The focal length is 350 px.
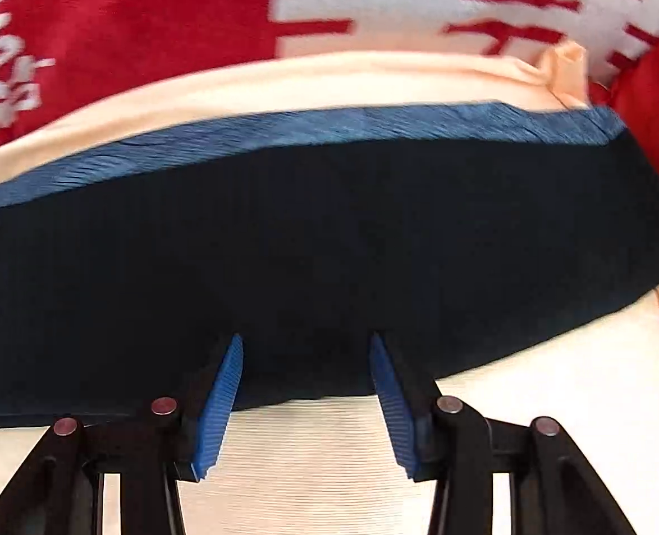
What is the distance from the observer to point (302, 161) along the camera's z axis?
0.630 ft

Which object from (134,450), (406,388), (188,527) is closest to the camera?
(134,450)

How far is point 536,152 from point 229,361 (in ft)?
0.79

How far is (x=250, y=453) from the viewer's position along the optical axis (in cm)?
14.6

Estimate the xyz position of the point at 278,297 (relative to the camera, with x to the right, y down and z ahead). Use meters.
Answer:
(-0.025, 0.015, 0.165)

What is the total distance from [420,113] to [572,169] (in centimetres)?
12.8

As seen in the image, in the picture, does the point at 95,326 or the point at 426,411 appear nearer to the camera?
the point at 426,411

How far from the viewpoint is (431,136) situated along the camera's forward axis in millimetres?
205

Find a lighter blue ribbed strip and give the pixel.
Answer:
(257, 139)

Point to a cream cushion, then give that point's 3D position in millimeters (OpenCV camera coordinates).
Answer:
[342, 487], at (8, 106, 141)

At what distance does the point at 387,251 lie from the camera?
177 millimetres

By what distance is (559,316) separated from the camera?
0.561 feet

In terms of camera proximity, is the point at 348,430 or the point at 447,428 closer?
the point at 447,428

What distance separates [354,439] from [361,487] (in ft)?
0.08

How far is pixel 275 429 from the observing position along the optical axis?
0.15 m

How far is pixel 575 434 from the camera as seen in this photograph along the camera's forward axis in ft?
0.49

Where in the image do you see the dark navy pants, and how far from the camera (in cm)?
[314, 252], 17.4 cm

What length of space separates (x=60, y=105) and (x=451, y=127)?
0.910 ft

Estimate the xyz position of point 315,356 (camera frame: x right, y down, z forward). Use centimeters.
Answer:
(-0.6, 4.2, 15.8)

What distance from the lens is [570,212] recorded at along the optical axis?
195mm
